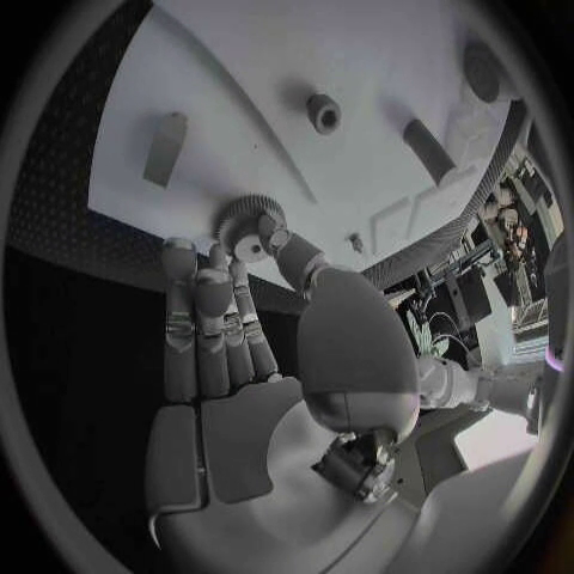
| Euclidean distance the spot at pixel (347, 205) to the gear located at (244, 226) | 9.7 centimetres |
| sensor-to-spot at pixel (388, 249) distance | 24.7 centimetres |
| the peg located at (323, 110) camera depth | 4.8 centimetres |
| the spot at pixel (318, 157) distance from the peg located at (323, 110) | 3.6 centimetres |
